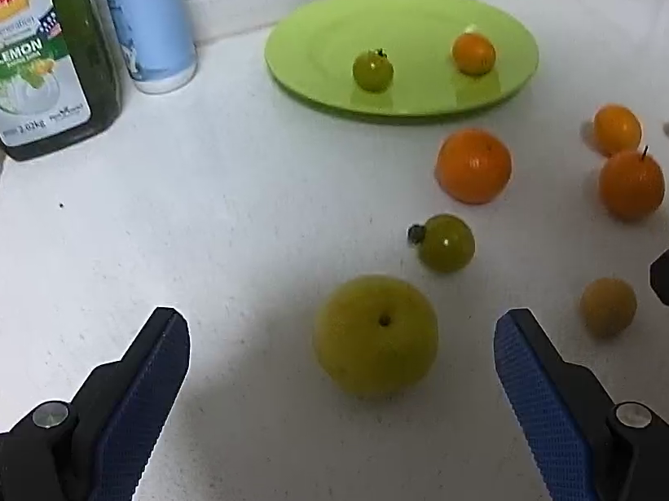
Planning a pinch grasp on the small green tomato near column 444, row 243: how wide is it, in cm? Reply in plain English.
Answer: About 2.8cm.
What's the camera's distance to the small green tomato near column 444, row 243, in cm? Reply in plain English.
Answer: Roughly 23.0cm.
